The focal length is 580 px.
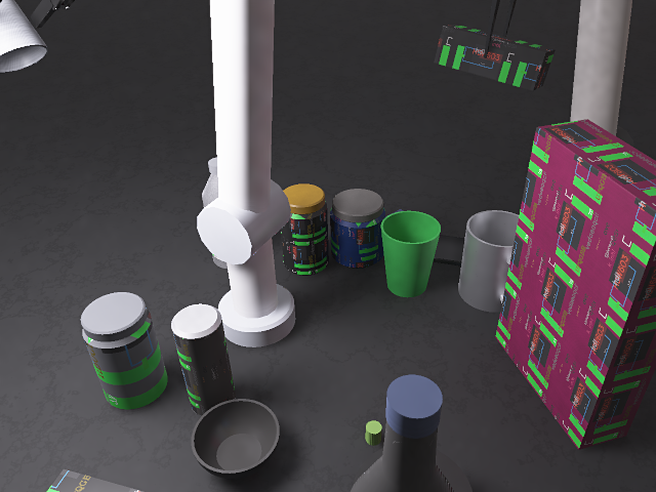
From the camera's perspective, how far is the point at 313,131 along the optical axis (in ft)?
4.280

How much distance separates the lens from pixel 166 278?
891 millimetres

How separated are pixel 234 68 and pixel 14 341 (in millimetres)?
503

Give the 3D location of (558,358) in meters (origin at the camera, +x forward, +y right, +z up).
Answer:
(0.635, 0.250, -0.122)

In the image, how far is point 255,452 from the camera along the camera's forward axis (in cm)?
63.4

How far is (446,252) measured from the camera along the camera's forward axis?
911 millimetres

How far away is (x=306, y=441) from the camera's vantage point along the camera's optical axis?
2.126 feet

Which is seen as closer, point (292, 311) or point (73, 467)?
point (73, 467)

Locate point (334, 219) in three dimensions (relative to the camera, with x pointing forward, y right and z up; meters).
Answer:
(0.865, 0.010, 0.039)

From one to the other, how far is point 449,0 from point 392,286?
1.748m

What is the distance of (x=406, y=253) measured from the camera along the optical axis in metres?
0.783

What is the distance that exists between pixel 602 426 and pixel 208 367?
421 mm

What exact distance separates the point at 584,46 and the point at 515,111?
55.2 centimetres

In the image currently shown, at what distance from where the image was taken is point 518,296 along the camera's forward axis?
0.693 metres

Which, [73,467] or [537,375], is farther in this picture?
[537,375]

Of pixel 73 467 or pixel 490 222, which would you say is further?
pixel 490 222

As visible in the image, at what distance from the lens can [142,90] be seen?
1.539 meters
